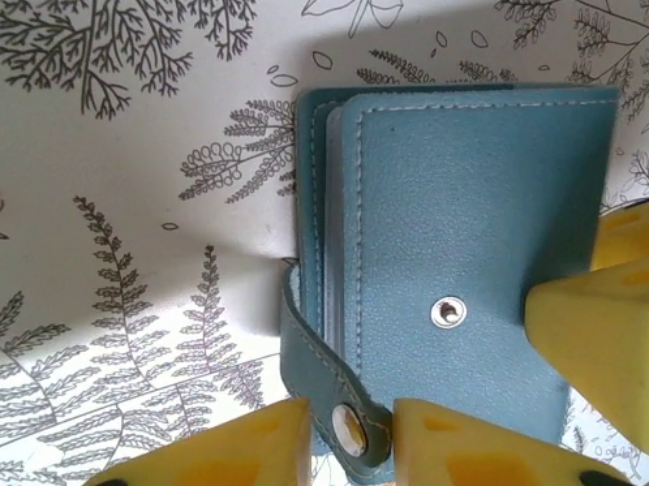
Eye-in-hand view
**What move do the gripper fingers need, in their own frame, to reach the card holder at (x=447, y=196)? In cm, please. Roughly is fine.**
Right by 2 cm, then up by 3 cm, then forward by 4 cm

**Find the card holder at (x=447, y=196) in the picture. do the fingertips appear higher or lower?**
Lower

